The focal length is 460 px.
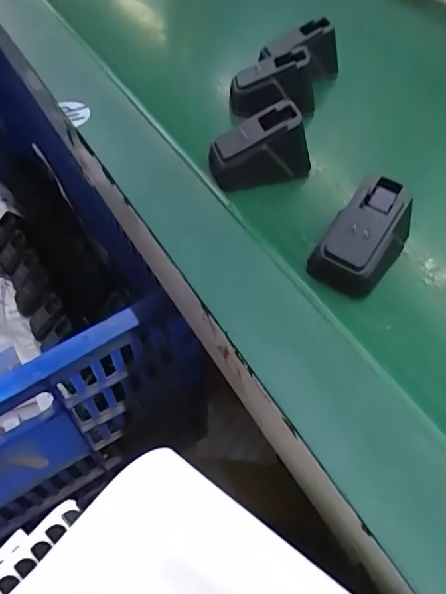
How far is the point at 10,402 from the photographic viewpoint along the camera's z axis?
1.097 ft

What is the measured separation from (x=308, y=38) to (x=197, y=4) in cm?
65.9

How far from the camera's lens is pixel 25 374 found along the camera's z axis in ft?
1.081

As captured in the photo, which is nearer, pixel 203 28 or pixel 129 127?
pixel 129 127

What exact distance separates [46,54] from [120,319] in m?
0.577

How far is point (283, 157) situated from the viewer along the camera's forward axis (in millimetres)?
314

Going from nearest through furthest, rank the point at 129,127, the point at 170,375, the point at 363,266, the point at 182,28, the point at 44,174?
the point at 363,266 < the point at 129,127 < the point at 170,375 < the point at 44,174 < the point at 182,28

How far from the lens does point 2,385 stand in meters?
0.325

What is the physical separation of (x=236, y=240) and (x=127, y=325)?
0.108 m

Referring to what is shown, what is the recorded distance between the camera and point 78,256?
69.3 centimetres

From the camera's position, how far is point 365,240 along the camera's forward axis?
0.837 ft

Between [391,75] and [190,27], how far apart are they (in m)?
0.522

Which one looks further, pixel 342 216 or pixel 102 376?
pixel 102 376

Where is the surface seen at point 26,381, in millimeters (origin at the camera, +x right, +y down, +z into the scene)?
(-141, 61, 327)

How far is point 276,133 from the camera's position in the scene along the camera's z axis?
303mm

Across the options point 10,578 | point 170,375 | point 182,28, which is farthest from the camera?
point 182,28

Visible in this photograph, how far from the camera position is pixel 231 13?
3.323 feet

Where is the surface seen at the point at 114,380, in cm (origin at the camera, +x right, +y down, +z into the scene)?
(-10.1, 7.8, 42.3)

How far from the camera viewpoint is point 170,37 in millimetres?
960

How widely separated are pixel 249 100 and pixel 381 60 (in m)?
0.349

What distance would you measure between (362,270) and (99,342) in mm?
202

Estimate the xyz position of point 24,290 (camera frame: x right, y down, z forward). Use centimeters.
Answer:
(-26.8, -0.9, 61.5)

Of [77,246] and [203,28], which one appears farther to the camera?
[203,28]
